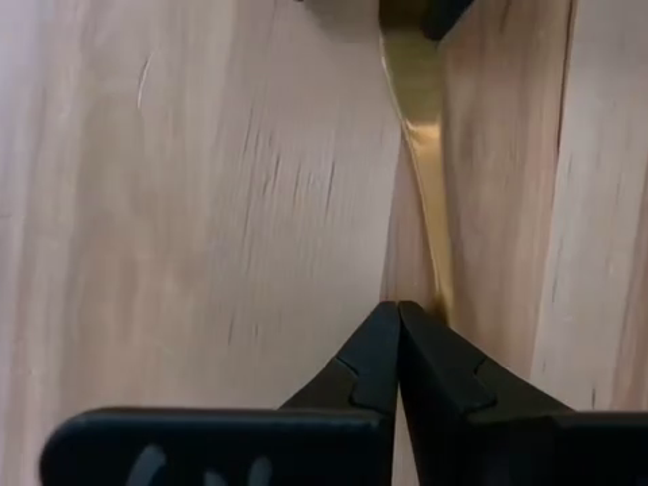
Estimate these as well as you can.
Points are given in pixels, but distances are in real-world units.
What is the distance between the spot at (182, 236) and the spot at (180, 146), measured point to point? Roughly is fine.
0.02 m
What depth does the camera see the spot at (528, 370) at? Roughly is fine.
0.11 m
Distance from camera to the spot at (182, 236): does it exceed 0.05 m?
Yes
What is the distance between the camera and the spot at (180, 146)? Roughly is fine.
0.10 m
Estimate depth: the spot at (359, 205). Roughly is fine.
0.11 m
Estimate how far from the lens the spot at (589, 37) is. Roughly is fine.
0.11 m
Please tell me the depth of the spot at (546, 49) as seen from the camera. Roughly is fine.
0.11 m
